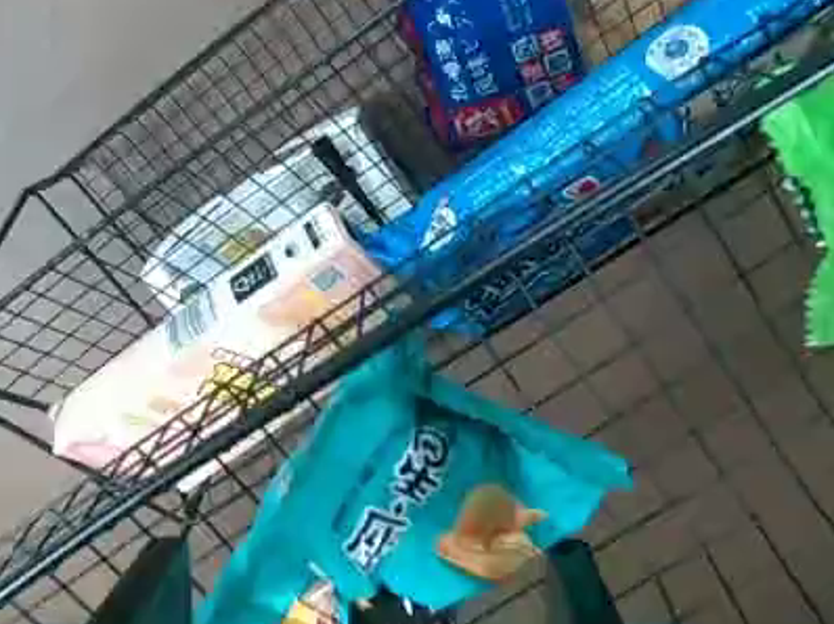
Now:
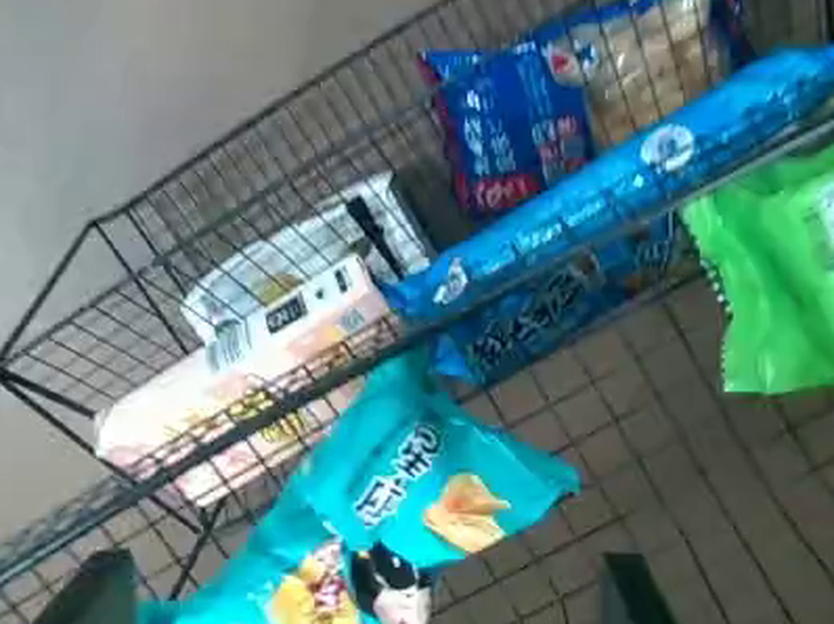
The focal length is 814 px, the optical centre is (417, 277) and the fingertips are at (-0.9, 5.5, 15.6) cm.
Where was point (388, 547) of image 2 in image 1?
[395, 589]
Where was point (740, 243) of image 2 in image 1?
[832, 155]
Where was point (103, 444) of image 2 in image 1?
[60, 441]
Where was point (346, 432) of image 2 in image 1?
[325, 446]
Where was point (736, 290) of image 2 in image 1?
[831, 217]
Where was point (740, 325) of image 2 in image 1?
out of view
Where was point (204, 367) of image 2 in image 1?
[165, 345]
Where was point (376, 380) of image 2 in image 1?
[363, 375]
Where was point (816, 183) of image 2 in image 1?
out of view
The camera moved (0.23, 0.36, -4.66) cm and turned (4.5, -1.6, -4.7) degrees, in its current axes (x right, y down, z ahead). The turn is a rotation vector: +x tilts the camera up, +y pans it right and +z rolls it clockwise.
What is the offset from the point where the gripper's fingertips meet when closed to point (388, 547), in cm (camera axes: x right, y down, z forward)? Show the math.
Same point in image 1: (395, 589)
Lens distortion: small
Without the rotation = (395, 589) rotated by (-4.5, 1.6, 4.7) degrees = (388, 662)
Parallax in y = 662 - 547 = 115 px
Pixels from centre = 662 - 277 = 385 px
Depth = (focal length × move down - pixels from centre × move ahead) / parallax = (814 × 0.36 - 385 × (-4.66)) / 115 = (293.04 - (-1794.1)) / 115 = 2087.14 / 115 = 18.1 cm
Right of the camera = (x - centre x) × depth / focal length = (388 - 417) × 18.1 / 814 = -0.6 cm
Down from the camera = (y - centre y) × depth / focal length = (547 - 277) × 18.1 / 814 = 6.0 cm
Offset = (right, down, depth) - fingertips = (-0.6, 6.0, 18.1) - (-0.9, 5.5, 15.6) = (0.3, 0.5, 2.5) cm
Would closing now pinch that exact spot? no
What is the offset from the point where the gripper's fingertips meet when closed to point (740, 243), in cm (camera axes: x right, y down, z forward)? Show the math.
Same point in image 1: (832, 155)
Lens distortion: small
Without the rotation = (832, 155) rotated by (-4.5, 1.6, 4.7) degrees = (864, 254)
Parallax in x = 864 - 740 = 124 px
Pixels from centre = 864 - 417 = 447 px
Depth = (focal length × move right - pixels from centre × move ahead) / parallax = (814 × 0.23 - 447 × (-4.66)) / 124 = (187.22 - (-2083.02)) / 124 = 2270.24 / 124 = 18.3 cm
Right of the camera = (x - centre x) × depth / focal length = (740 - 417) × 18.3 / 814 = 7.3 cm
Down from the camera = (y - centre y) × depth / focal length = (243 - 277) × 18.3 / 814 = -0.8 cm
Offset = (right, down, depth) - fingertips = (7.3, -0.8, 18.3) - (-0.9, 5.5, 15.6) = (8.2, -6.3, 2.7) cm
Would closing now pinch that exact spot? no
